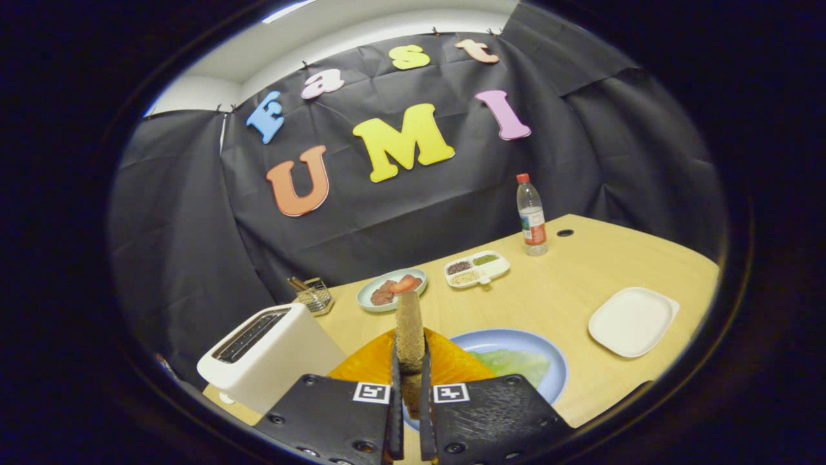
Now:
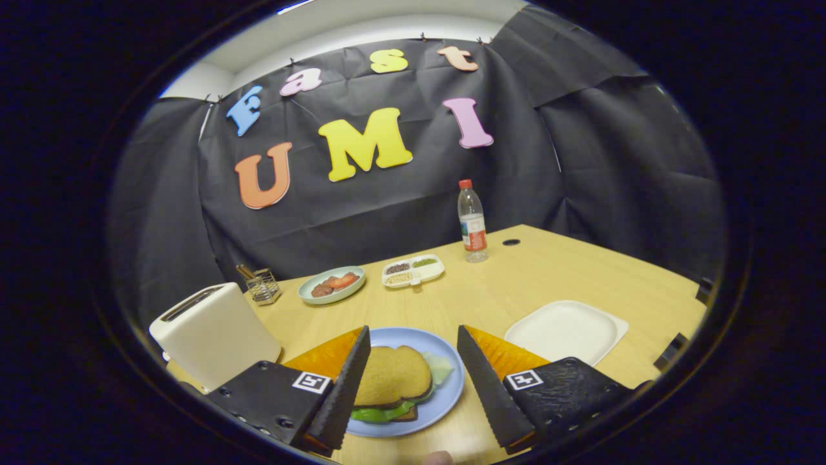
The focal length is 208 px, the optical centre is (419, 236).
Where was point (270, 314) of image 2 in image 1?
[328, 325]
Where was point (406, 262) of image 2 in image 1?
[466, 260]
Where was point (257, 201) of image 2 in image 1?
[296, 208]
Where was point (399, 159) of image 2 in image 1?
[441, 155]
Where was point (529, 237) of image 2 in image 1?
[580, 226]
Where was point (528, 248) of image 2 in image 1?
[583, 238]
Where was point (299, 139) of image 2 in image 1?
[333, 142]
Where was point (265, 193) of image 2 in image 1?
[303, 199]
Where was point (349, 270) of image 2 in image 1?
[406, 272]
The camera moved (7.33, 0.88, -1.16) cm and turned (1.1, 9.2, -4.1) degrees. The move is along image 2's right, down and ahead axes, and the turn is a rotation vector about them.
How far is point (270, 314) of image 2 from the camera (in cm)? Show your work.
Match in image 1: (328, 325)
Lens distortion: too large to triangulate
Depth by eye ≈ 41.1 cm
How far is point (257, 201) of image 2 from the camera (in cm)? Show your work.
Match in image 1: (296, 208)
Lens distortion: too large to triangulate
Depth by eye ≈ 70.0 cm
